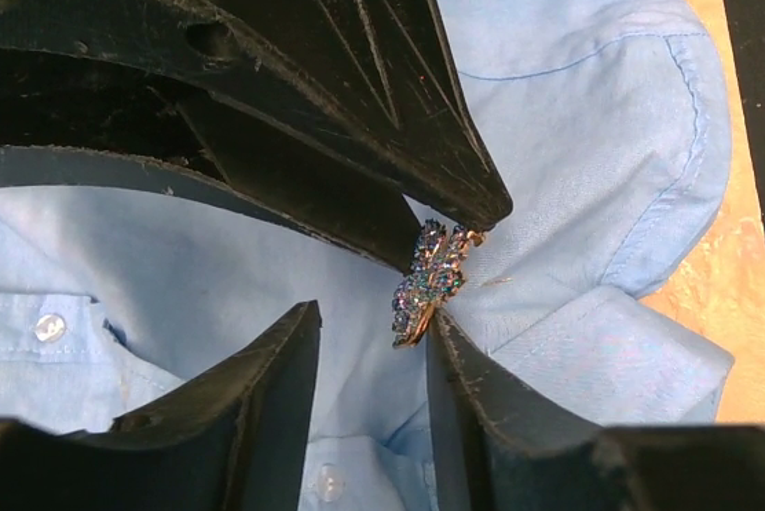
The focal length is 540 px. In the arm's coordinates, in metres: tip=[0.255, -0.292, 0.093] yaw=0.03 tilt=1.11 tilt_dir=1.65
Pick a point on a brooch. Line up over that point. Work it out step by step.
Brooch: pixel (436, 278)
Where the gripper would land: (398, 335)
Error right in the image ≈ 0.019 m
Error up in the image ≈ 0.008 m
Image right, in the arm's axes = (cos(yaw), sin(yaw)) = (cos(0.03), sin(0.03)) = (1.000, 0.030)
Image up, in the arm's axes = (-sin(yaw), cos(yaw)) = (-0.030, 1.000)
Move = error right * image right + error up * image up = 0.019 * (1.000, 0.030) + 0.008 * (-0.030, 1.000) = (0.019, 0.009) m
Goal = tip + move = (0.255, -0.292) + (0.019, 0.009) = (0.274, -0.283) m
Length of the move = sqrt(0.019^2 + 0.009^2) = 0.021 m
Lined up to begin with (within 0.02 m)? 0.021 >= 0.02, so no
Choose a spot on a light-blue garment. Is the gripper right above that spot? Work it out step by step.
Light-blue garment: pixel (589, 65)
Where the gripper would land: (398, 335)
Error right in the image ≈ 0.087 m
Error up in the image ≈ 0.117 m
Image right, in the arm's axes = (cos(yaw), sin(yaw)) = (cos(0.03), sin(0.03)) = (1.000, 0.030)
Image up, in the arm's axes = (-sin(yaw), cos(yaw)) = (-0.030, 1.000)
Move = error right * image right + error up * image up = 0.087 * (1.000, 0.030) + 0.117 * (-0.030, 1.000) = (0.083, 0.120) m
Goal = tip + move = (0.255, -0.292) + (0.083, 0.120) = (0.338, -0.172) m
Length of the move = sqrt(0.083^2 + 0.120^2) = 0.146 m
Lined up (within 0.02 m)? 0.146 >= 0.02, so no
